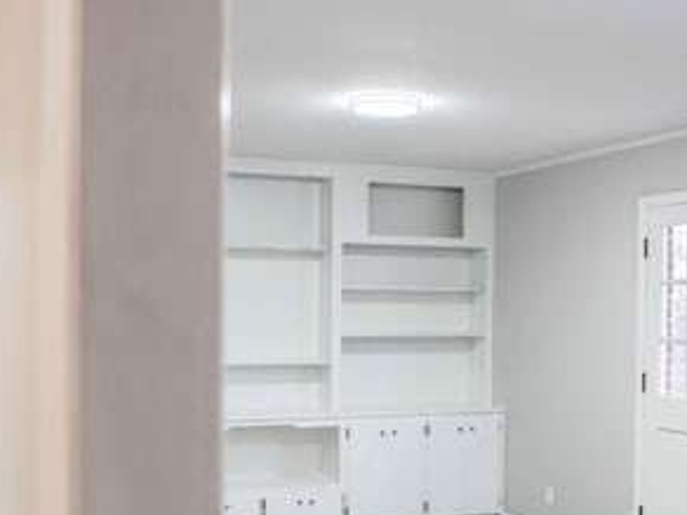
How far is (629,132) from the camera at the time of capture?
208 inches

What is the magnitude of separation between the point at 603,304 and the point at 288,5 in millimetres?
3313

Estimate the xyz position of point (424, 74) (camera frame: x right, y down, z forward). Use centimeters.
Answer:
(33, -73, 400)

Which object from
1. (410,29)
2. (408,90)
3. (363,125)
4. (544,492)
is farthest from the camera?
(544,492)

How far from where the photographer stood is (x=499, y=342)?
6801 millimetres

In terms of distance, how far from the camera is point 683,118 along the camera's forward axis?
4.86 metres

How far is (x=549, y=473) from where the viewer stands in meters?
6.19

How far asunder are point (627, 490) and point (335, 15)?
11.5 ft

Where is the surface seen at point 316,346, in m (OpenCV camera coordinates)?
(-0.18, 0.61, 6.62)

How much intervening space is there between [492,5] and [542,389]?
3.70m

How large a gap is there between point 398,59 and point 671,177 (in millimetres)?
2177

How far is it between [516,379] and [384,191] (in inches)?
62.4

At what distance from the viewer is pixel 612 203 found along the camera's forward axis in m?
5.74

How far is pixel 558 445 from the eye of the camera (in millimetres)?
6114

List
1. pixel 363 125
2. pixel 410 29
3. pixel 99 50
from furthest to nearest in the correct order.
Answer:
pixel 363 125, pixel 410 29, pixel 99 50

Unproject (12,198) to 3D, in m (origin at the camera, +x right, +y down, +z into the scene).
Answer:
(-0.40, -0.07, 1.22)

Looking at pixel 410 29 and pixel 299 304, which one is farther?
pixel 299 304

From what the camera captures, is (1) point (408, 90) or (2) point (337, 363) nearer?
(1) point (408, 90)

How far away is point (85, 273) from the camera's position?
66 centimetres

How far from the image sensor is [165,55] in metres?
0.69

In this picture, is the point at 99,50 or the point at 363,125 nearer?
the point at 99,50

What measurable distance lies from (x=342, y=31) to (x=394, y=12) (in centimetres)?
28

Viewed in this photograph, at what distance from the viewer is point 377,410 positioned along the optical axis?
641 centimetres
